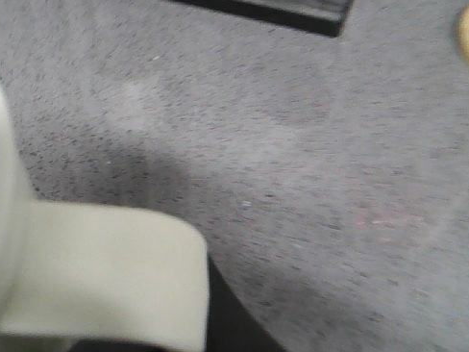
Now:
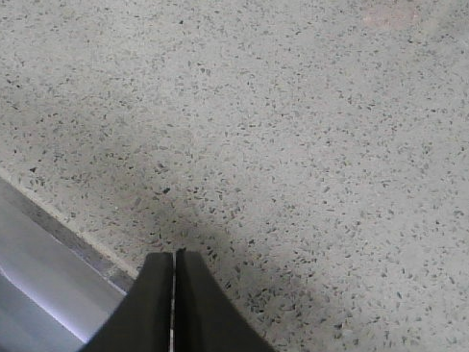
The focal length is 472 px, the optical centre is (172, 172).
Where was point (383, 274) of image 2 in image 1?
out of view
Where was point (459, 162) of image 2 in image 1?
out of view
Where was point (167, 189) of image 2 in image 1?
out of view
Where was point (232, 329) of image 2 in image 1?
on the gripper
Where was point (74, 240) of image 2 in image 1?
out of view
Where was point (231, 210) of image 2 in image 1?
out of view
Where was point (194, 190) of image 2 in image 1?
out of view
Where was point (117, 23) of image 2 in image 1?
out of view
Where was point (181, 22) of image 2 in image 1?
out of view
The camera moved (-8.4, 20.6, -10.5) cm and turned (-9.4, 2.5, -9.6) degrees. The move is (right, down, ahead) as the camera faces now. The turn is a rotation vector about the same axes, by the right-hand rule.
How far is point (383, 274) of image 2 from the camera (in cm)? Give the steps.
In image 1: out of view, so can't triangulate
Depth ~ 22.4 cm
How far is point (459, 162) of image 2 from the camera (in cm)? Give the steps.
In image 1: out of view, so can't triangulate
Depth ~ 26.0 cm
